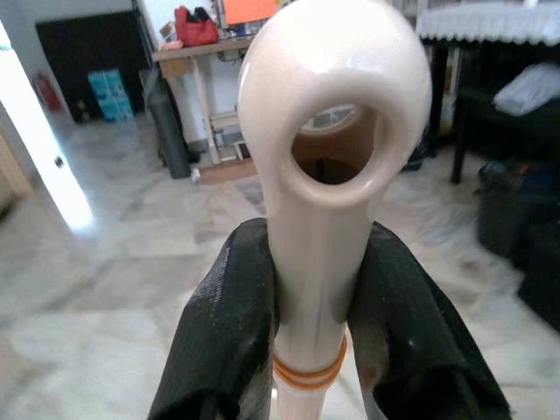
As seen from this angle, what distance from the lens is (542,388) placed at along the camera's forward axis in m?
0.891

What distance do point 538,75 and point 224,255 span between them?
5.067 feet

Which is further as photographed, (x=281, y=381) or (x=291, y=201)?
(x=281, y=381)

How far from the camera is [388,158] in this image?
63mm

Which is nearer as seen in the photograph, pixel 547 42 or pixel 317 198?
pixel 317 198

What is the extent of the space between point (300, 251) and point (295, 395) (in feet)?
0.213

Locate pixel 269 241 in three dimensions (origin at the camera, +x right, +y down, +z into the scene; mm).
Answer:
(-3, 7, 77)

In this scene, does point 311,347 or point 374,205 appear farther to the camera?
point 311,347

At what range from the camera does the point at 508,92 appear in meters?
1.259

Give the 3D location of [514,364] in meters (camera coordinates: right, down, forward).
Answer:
(0.602, 0.403, 0.934)

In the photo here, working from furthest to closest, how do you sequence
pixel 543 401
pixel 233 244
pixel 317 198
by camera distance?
pixel 543 401, pixel 233 244, pixel 317 198

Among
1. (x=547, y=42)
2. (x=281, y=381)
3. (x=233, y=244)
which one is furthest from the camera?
(x=547, y=42)

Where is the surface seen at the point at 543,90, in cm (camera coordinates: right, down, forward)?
(87.7, -40.4, 120.3)

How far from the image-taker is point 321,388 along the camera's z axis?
0.112 metres

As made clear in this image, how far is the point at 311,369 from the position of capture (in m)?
0.102

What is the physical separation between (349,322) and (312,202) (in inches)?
1.59

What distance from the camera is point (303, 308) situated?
0.082 meters

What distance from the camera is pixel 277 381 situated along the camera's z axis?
0.108 m

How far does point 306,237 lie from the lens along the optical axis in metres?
0.066

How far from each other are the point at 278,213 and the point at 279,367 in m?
0.058

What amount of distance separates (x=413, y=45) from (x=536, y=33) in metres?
1.549

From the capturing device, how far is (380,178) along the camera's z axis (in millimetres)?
63

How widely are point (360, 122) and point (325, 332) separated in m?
0.053
